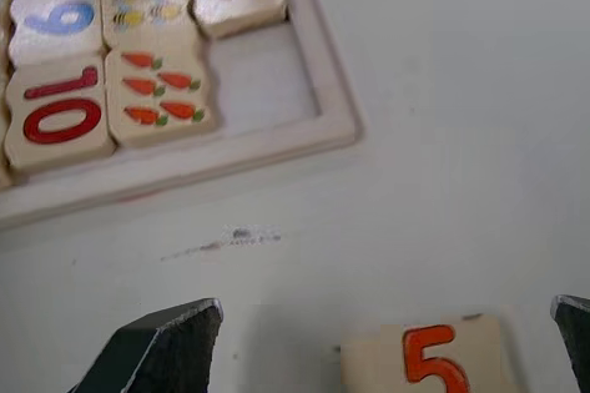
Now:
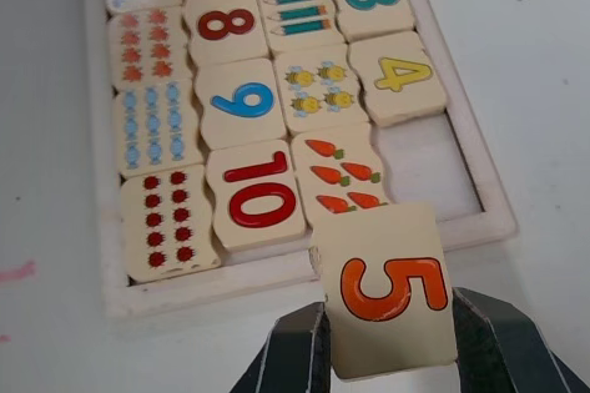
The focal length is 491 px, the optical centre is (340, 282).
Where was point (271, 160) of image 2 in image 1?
[80, 75]
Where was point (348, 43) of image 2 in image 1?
out of view
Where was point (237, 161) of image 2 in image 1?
[42, 78]
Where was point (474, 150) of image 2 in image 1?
[317, 54]
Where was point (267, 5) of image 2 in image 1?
out of view
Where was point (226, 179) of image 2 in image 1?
[27, 96]
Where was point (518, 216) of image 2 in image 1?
[362, 119]
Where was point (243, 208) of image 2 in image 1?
[40, 125]
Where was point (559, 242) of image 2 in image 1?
[409, 144]
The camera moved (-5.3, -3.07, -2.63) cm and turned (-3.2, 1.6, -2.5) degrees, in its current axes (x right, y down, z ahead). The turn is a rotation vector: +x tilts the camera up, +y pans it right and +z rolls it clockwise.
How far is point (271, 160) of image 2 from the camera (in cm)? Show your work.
In image 1: (80, 75)
Lens distortion: small
Corrected for the turn = (80, 75) rotated by (3.2, -1.6, 2.5) degrees = (65, 26)
Disparity in x = 65 − 271 = -206 px
Pixels from centre = 65 − 340 = -275 px
Depth = (focal length × move right − pixels from centre × move ahead) / disparity = (491 × (-5.3) − (-275) × (-2.63)) / (-206) = (-2602.3 − 723.25) / (-206) = -3325.55 / (-206) = 16.1 cm
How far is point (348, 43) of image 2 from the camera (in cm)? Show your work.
In image 1: out of view, so can't triangulate
Estimated depth ≈ 18.0 cm
